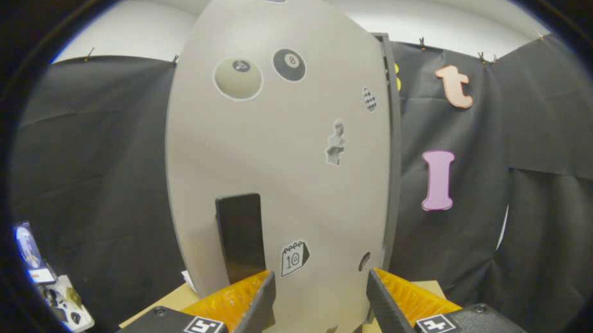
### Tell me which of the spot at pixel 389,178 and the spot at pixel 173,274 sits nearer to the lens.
spot at pixel 389,178

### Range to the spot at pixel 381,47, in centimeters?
36.6

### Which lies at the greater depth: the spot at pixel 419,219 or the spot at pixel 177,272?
spot at pixel 177,272

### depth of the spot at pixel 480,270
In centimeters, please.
68.9

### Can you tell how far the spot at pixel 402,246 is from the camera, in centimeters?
85.2

